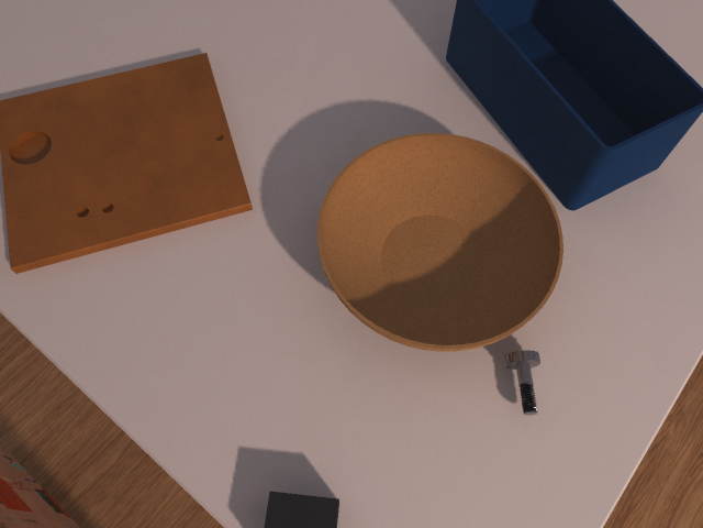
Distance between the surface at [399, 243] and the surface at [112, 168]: 244 millimeters
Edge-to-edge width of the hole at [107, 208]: 9 millimeters
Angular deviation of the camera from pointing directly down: 26°
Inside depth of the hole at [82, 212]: 5 millimeters
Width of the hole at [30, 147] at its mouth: 35 millimeters
